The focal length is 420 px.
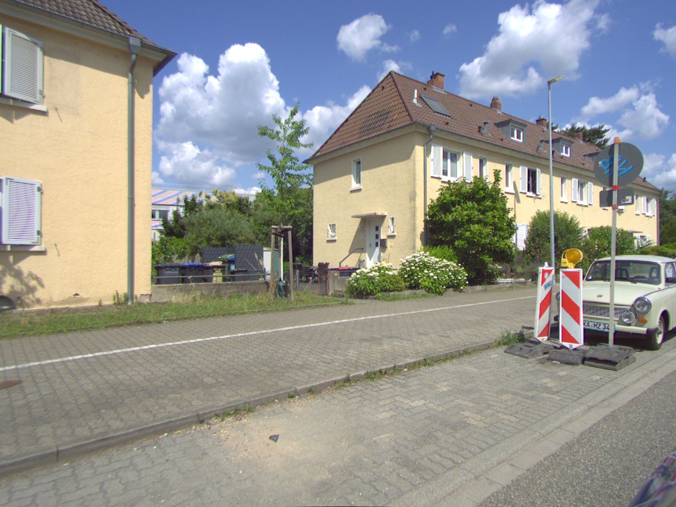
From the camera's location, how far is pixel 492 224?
47.7ft

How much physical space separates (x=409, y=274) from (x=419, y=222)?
137 inches

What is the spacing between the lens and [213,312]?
8.70 m

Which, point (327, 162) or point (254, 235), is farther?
point (254, 235)

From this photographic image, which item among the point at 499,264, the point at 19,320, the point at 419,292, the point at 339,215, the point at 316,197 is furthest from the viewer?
the point at 316,197

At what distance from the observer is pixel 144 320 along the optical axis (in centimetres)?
780

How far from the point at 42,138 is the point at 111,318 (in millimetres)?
4312

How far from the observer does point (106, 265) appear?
32.6 feet

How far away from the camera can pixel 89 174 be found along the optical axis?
9.72m

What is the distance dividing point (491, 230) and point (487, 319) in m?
7.39

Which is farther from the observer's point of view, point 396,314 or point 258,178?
point 258,178

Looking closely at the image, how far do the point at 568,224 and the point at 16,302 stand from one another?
71.3 ft

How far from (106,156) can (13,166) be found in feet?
5.84

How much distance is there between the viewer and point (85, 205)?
9673mm

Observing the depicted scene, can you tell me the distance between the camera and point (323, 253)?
2218cm

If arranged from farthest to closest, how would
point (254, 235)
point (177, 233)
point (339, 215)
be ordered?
1. point (177, 233)
2. point (254, 235)
3. point (339, 215)

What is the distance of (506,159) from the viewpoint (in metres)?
20.4

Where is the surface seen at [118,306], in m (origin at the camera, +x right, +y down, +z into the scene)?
(-4.97, 1.16, 9.59)

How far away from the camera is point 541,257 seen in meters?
19.0

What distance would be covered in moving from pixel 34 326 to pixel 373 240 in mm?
13952

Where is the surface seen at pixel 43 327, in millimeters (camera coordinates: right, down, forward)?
(-4869, 1174, 7038)

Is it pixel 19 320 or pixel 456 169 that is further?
pixel 456 169

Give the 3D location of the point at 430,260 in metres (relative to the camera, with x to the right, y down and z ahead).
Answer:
(3.07, 0.23, 13.89)
